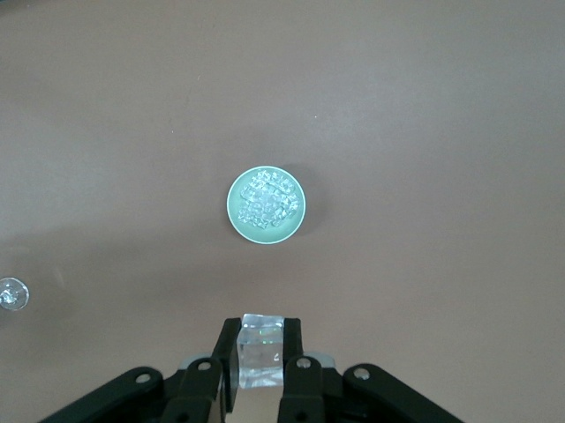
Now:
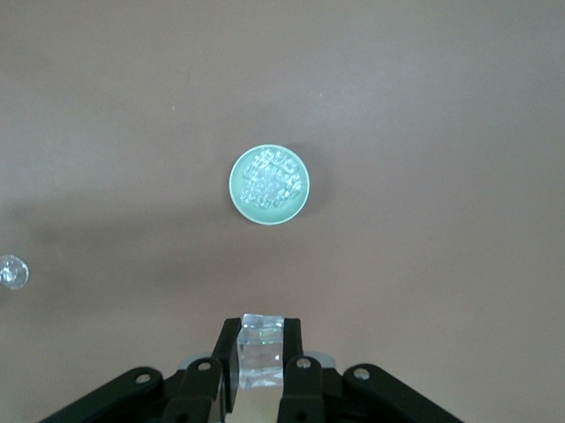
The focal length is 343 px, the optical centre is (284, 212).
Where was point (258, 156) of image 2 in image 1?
[255, 177]
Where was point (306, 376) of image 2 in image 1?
on the gripper
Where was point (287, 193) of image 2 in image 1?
[284, 212]
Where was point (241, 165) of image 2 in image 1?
[238, 186]
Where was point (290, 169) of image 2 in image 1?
[287, 189]
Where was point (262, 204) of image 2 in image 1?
[260, 223]
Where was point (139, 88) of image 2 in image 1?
[139, 113]
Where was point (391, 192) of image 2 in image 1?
[386, 210]
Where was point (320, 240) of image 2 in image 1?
[318, 258]
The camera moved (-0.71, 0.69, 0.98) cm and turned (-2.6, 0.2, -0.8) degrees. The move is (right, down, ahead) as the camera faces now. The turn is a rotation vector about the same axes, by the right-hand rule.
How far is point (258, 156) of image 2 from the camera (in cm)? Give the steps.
In image 1: (255, 177)
Lens distortion: small
With the camera's turn undone = (255, 177) rotated by (2.6, -0.2, 0.8) degrees = (254, 161)
Shift in y = 161 - 156 = 5 px, too small to triangulate
Depth by eye ≈ 58.3 cm
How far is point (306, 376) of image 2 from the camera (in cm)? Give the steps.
In image 1: it moves with the camera, so can't triangulate
Depth by eye ≈ 10.9 cm
